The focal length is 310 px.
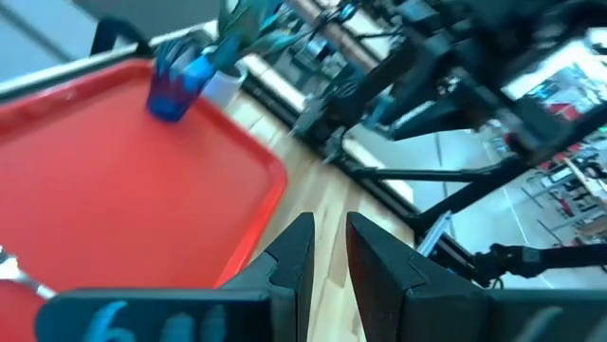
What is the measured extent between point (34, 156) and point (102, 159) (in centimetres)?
7.2

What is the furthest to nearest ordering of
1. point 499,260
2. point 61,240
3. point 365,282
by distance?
point 499,260 > point 61,240 > point 365,282

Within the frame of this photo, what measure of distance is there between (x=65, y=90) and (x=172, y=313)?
0.525 m

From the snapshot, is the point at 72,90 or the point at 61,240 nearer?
the point at 61,240

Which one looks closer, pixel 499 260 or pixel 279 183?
pixel 279 183

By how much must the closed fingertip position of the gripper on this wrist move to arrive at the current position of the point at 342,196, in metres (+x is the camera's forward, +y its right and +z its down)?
(0.618, 0.078, 0.034)

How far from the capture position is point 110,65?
50.6 cm

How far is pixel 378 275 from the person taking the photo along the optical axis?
0.241 ft

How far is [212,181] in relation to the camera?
51.7cm

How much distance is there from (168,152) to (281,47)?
289 mm

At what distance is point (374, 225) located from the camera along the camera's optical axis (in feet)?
0.310

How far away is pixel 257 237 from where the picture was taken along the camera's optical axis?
48.4 centimetres

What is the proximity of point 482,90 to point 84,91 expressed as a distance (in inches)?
20.48

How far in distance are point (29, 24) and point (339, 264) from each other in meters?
1.910

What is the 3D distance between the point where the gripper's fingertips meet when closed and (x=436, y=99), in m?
0.241

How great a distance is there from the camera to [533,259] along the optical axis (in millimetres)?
777

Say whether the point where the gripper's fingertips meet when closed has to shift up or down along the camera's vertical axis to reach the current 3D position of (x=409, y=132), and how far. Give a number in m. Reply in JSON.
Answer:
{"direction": "up", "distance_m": 0.057}

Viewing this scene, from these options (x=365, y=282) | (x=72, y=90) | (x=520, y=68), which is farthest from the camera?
(x=72, y=90)

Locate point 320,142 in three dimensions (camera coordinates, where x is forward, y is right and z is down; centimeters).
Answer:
(76.2, 3.6, -7.8)

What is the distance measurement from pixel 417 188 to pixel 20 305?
3.087 ft

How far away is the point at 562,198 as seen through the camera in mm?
4737

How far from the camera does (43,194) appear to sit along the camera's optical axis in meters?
0.353

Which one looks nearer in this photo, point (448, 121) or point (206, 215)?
point (448, 121)

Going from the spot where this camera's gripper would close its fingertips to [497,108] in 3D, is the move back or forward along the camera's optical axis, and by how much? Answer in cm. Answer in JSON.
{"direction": "forward", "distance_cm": 13.7}

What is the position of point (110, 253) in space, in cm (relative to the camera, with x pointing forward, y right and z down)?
(35.9, -23.0, 9.4)

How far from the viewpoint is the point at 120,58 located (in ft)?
1.752

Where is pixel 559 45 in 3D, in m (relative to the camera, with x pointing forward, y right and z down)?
(0.248, 0.207, -0.105)
